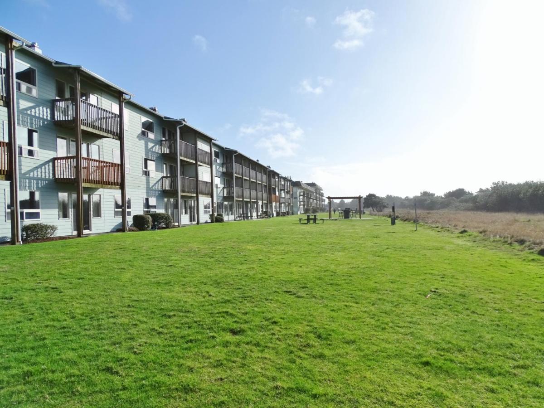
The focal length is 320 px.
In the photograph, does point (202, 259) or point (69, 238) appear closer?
point (202, 259)

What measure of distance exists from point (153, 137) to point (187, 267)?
1937 cm

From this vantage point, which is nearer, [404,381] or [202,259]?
[404,381]

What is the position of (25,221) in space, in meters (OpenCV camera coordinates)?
(-11.12, 0.81, 14.38)

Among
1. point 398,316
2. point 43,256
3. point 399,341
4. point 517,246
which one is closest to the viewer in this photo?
point 399,341

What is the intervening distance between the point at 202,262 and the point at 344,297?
14.9 feet

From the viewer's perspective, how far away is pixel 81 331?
4.74 m

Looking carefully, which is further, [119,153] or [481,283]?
[119,153]

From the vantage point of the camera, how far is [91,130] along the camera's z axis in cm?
1683

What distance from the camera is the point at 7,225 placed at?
535 inches

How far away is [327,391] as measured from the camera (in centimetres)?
334

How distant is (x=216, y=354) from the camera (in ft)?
13.4

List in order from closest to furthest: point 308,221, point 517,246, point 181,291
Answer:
point 181,291
point 517,246
point 308,221

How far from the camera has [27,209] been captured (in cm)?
1451

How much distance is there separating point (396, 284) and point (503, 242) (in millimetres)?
10561

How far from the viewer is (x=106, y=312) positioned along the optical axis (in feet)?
17.7

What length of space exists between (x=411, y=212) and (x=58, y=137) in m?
48.1

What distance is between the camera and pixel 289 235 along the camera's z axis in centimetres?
1688

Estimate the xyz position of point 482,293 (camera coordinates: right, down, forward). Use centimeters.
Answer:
(446, 189, 675)

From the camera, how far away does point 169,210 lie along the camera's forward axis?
1064 inches

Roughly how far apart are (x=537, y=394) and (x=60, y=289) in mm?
7820

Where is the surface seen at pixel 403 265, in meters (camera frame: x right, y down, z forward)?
(3.78, 1.78, 9.20)

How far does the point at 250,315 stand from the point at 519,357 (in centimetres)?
374
